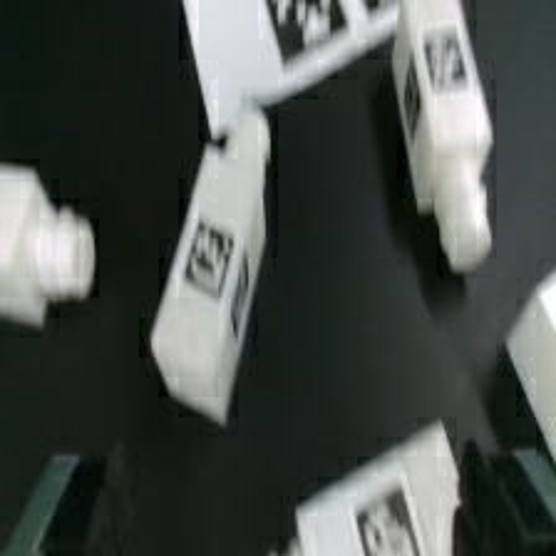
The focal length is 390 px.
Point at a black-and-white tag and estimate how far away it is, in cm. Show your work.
Location: (212, 251)
Endpoints: (189, 254), (227, 263)
Size in the image = sqrt((227 - 189)^2 + (263 - 254)^2) = 39 px
Actual size: about 1.8 cm
Depth = focal length * actual size / size in the image = 390 * 1.8 / 39 = 18.0 cm
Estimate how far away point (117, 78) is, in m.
0.258
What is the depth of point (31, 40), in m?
0.272
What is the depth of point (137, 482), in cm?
18.5
